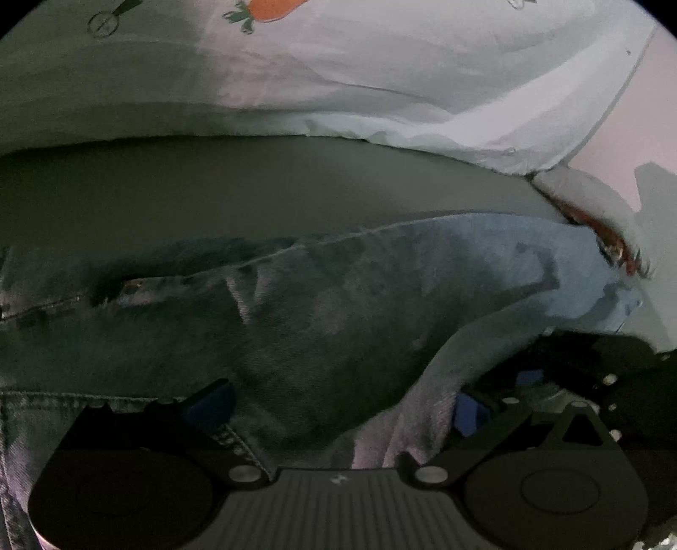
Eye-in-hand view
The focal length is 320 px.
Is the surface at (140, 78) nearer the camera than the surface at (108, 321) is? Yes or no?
no
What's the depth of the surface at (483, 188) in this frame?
About 437 mm from the camera.
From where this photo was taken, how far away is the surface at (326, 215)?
Maybe 270 mm.
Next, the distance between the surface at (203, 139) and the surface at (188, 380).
It comes to 266 mm.
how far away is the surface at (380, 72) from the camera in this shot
The depth is 265 mm.
